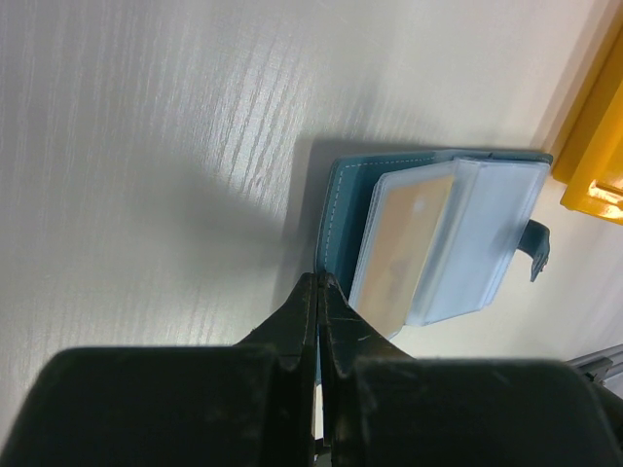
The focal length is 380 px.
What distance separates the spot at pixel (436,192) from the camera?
0.162m.

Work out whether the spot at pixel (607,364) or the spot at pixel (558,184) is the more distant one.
The spot at pixel (607,364).

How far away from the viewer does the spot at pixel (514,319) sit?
0.314m.

